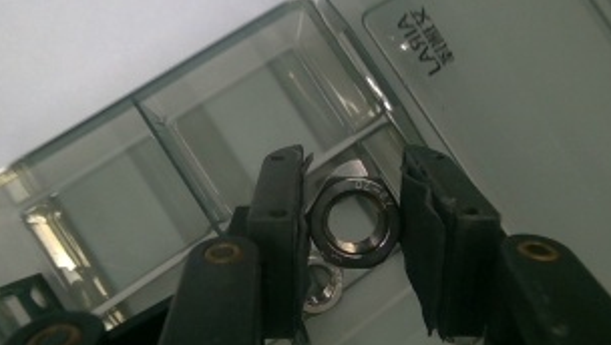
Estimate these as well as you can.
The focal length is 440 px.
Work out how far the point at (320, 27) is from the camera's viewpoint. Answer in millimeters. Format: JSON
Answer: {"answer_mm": 147}
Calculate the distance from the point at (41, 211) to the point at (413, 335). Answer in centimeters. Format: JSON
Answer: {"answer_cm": 15.2}
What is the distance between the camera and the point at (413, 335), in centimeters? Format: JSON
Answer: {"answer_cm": 17.9}
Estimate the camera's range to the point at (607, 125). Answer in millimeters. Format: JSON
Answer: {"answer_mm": 184}
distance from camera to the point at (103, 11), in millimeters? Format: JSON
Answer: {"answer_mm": 173}
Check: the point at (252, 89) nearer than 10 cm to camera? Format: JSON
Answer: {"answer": false}
